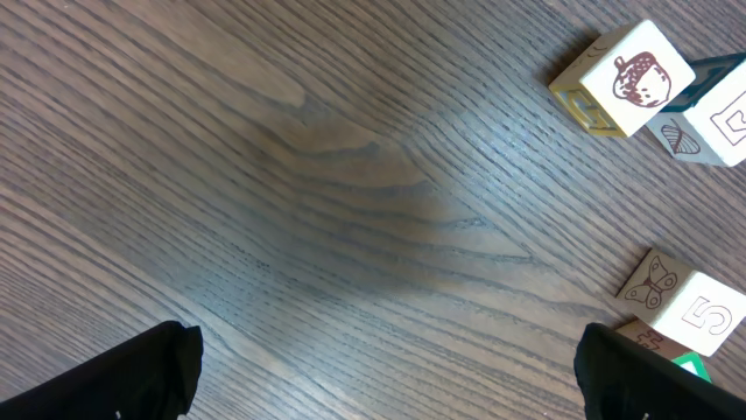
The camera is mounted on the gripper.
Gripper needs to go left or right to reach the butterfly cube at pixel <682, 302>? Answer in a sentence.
I'm going with right.
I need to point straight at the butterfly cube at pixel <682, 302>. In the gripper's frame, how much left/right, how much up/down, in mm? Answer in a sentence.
Move 131 millimeters to the right and 32 millimeters down.
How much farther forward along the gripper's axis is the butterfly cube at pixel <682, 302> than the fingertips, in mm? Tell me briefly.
55 millimeters more.
